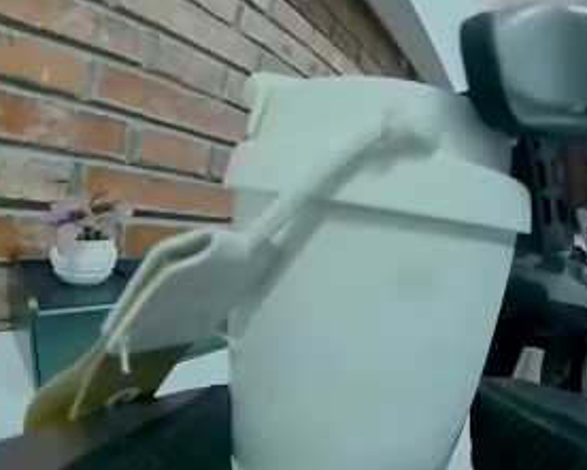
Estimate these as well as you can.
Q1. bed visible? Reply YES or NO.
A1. NO

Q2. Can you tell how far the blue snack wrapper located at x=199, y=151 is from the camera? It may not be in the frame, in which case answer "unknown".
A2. unknown

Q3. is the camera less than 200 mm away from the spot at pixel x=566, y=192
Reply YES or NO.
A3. YES

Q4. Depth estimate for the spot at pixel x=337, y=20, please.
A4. 627 mm

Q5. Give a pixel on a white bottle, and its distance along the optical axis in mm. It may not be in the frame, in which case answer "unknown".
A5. x=358, y=394, 59 mm

